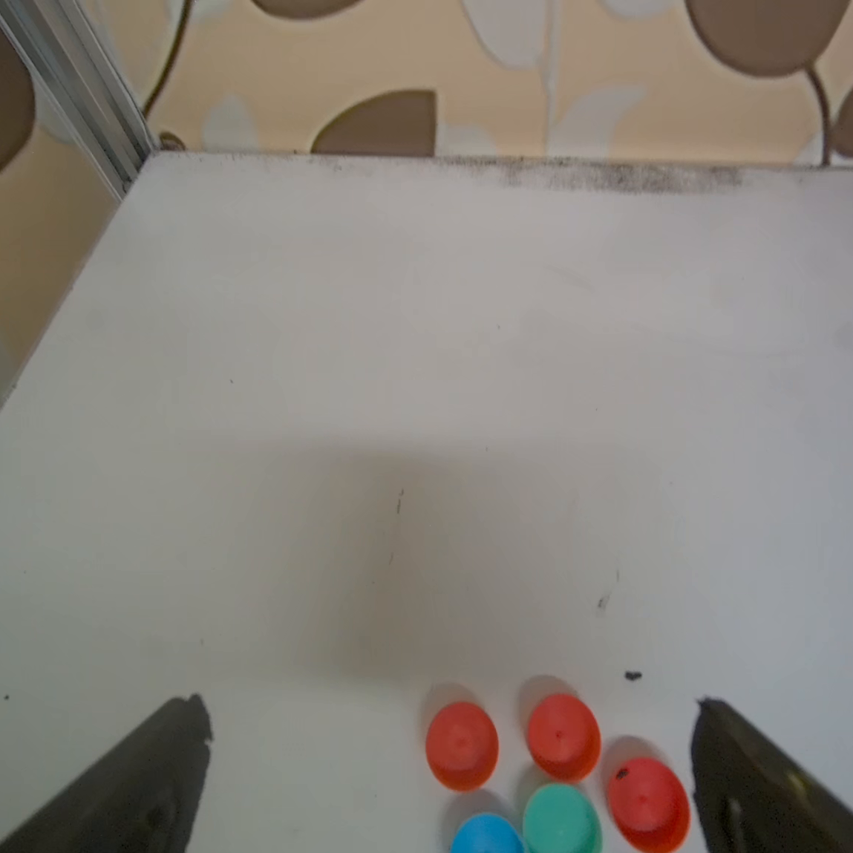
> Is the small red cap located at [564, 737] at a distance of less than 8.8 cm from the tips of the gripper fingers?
No.
